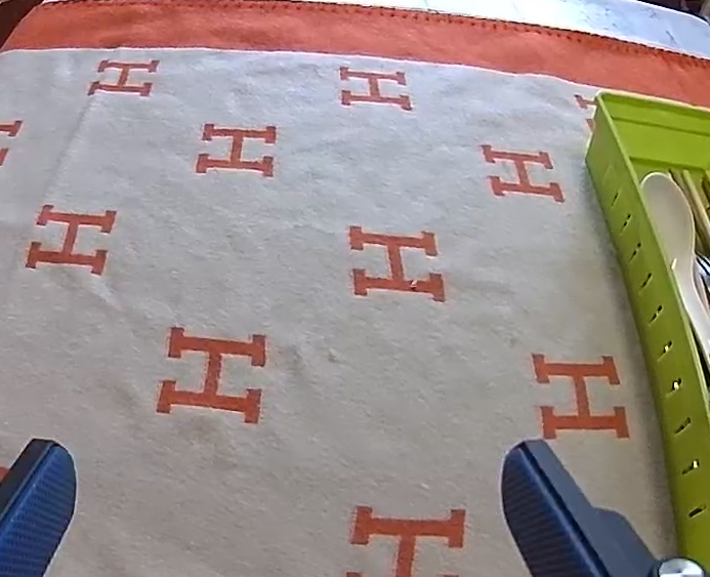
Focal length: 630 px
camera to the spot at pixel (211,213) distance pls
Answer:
33.8 cm
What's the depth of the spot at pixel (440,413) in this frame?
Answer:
28.2 cm
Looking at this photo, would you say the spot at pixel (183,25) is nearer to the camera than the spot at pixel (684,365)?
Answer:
no
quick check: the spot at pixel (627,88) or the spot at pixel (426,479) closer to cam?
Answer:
the spot at pixel (426,479)
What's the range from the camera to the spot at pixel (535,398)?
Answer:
29.0 cm
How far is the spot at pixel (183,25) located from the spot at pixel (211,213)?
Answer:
20.4 cm
